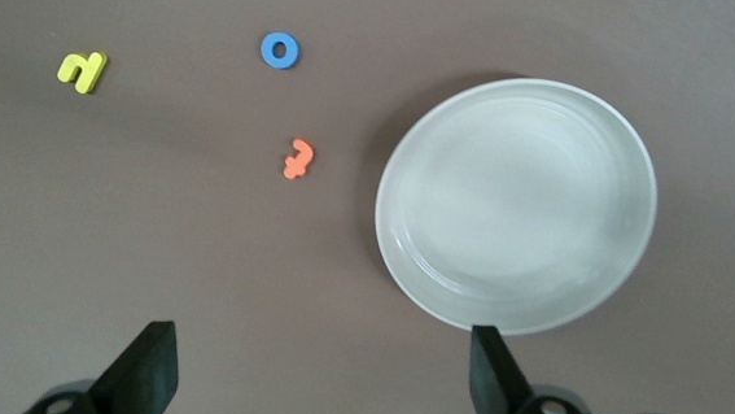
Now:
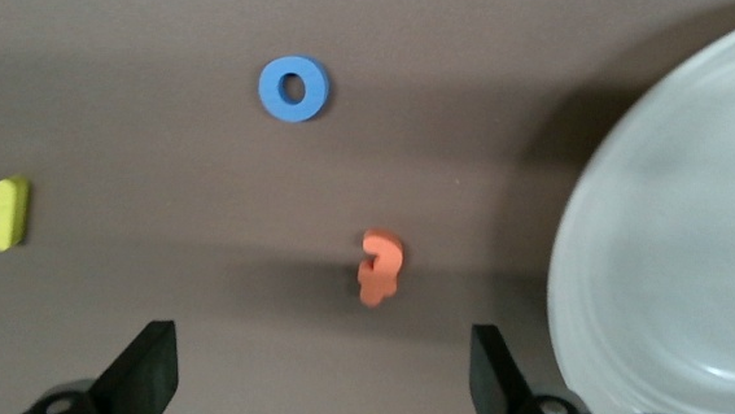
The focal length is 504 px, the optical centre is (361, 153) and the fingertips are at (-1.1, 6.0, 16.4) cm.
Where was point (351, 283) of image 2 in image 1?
[280, 163]
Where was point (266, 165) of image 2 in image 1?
[252, 87]
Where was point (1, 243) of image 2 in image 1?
[82, 89]
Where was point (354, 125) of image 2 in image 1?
[306, 78]
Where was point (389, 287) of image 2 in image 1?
[301, 170]
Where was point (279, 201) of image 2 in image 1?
[254, 108]
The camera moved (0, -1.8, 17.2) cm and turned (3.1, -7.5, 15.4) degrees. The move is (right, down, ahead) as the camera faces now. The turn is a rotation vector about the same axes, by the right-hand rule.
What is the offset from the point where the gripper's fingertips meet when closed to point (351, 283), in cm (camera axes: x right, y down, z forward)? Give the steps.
In image 1: (280, 163)
Lens distortion: small
Without the rotation = (280, 163) rotated by (-3.1, 7.5, -15.4) degrees = (355, 202)
Shift in y = 202 - 283 = -81 px
Pixels from centre = 202 - 153 = 49 px
Depth = (focal length × move down - pixels from centre × move ahead) / shift = (504 × (-1.8) - 49 × 17.2) / (-81) = (-907.2 - 842.8) / (-81) = -1750 / (-81) = 21.6 cm
Right of the camera = (x - centre x) × depth / focal length = (351 - 361) × 21.6 / 504 = -0.4 cm
Down from the camera = (y - centre y) × depth / focal length = (283 - 153) × 21.6 / 504 = 5.6 cm
From the fingertips = (right, down, depth) - fingertips = (-0.4, 5.6, 21.6) - (-1.1, 6.0, 16.4) = (0.7, -0.4, 5.2) cm
If I closed now, would that point be between the fingertips? no
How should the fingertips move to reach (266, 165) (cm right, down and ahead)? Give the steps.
In image 1: (252, 87)
Lens distortion: small
Without the rotation = (252, 87) rotated by (-3.1, 7.5, -15.4) degrees = (310, 137)
Shift in x = 310 - 266 = 44 px
Pixels from centre = 310 - 361 = -51 px
Depth = (focal length × move right - pixels from centre × move ahead) / shift = (504 × 0 - (-51) × 17.2) / 44 = (0 - (-877.2)) / 44 = 877.2 / 44 = 19.9 cm
Right of the camera = (x - centre x) × depth / focal length = (266 - 361) × 19.9 / 504 = -3.8 cm
Down from the camera = (y - centre y) × depth / focal length = (165 - 153) × 19.9 / 504 = 0.5 cm
From the fingertips = (right, down, depth) - fingertips = (-3.8, 0.5, 19.9) - (-1.1, 6.0, 16.4) = (-2.7, -5.5, 3.5) cm
If I closed now, would that point be between the fingertips? no
